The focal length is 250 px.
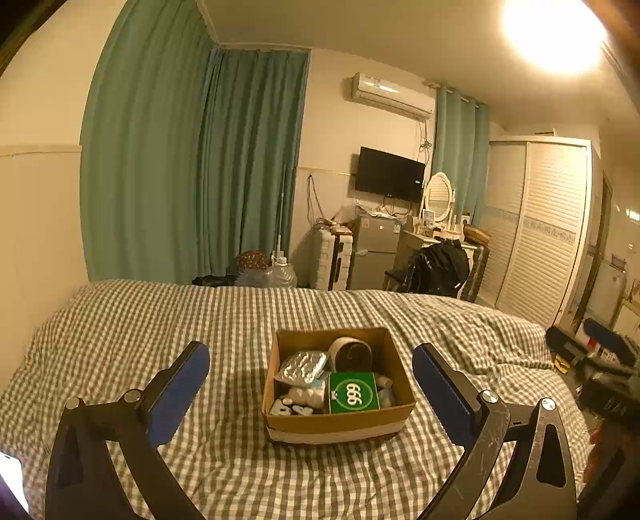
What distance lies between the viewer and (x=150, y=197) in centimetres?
117.8

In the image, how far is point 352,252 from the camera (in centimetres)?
209.6

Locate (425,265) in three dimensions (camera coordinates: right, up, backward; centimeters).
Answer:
(71.6, 5.0, -141.7)

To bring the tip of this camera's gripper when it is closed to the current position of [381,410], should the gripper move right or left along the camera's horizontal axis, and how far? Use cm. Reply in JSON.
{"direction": "right", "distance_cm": 9.8}

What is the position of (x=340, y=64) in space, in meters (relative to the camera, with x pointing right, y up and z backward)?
(0.302, 2.111, -1.799)

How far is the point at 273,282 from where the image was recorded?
5.746 feet

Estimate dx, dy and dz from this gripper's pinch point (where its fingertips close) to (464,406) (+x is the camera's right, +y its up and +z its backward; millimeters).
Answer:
(53, -11, 67)

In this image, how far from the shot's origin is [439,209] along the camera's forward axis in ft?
7.71

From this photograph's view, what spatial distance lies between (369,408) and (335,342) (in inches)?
5.73

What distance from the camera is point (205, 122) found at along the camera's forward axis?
1.82m

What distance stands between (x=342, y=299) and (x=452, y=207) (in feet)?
7.62

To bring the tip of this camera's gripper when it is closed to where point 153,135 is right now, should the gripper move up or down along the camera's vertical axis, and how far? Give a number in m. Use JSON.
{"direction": "up", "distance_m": 0.832}

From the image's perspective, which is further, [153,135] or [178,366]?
[153,135]

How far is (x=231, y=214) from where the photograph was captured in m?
2.28

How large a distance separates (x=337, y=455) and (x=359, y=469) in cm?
4.7

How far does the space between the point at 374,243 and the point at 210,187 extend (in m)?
1.60

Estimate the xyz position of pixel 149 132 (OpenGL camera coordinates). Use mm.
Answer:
(-895, 785, -983)

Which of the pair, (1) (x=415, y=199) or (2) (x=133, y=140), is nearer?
(2) (x=133, y=140)

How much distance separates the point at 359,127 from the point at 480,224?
184.6 centimetres

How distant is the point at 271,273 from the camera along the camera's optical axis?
1.76 m

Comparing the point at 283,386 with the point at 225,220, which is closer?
the point at 283,386

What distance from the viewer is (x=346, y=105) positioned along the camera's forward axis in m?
1.98

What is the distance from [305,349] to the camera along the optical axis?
459 mm

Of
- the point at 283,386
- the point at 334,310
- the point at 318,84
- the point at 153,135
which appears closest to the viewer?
the point at 283,386

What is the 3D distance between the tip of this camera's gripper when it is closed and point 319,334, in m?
0.33

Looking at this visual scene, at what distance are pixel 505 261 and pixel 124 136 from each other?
3.32 meters

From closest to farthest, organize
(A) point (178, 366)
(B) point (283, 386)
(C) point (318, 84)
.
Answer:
(A) point (178, 366) < (B) point (283, 386) < (C) point (318, 84)
